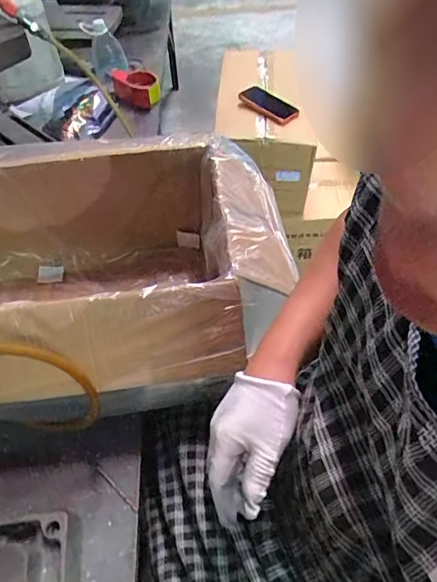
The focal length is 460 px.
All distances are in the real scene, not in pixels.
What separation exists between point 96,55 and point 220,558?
1392mm

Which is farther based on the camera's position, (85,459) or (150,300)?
(85,459)

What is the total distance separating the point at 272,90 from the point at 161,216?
0.583m

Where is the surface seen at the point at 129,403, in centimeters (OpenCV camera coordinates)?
(-11.5, 14.5, 59.0)

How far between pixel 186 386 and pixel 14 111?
2.751 feet

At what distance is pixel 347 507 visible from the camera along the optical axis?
31.5 centimetres

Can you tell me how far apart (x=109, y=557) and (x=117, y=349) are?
0.262 metres

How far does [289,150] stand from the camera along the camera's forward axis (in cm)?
107.7

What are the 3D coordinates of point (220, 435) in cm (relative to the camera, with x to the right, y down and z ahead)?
(0.2, 13.0, 41.1)

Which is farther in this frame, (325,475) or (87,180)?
(87,180)

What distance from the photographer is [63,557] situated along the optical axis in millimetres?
521

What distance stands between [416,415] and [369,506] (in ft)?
0.439

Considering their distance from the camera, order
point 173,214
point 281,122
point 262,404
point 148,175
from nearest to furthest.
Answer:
1. point 262,404
2. point 148,175
3. point 173,214
4. point 281,122

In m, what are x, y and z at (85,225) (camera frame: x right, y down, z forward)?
(-0.223, -0.110, 0.770)

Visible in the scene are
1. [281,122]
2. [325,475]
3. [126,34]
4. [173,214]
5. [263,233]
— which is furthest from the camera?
[126,34]

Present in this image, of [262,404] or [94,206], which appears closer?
[262,404]

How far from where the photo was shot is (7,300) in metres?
0.787

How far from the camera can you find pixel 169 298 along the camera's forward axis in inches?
21.11

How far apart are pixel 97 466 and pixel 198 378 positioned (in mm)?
204

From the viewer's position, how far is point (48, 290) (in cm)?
80.0

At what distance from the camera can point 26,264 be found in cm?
81.8

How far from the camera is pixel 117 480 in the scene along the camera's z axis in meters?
0.620

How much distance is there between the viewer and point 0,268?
80.7cm
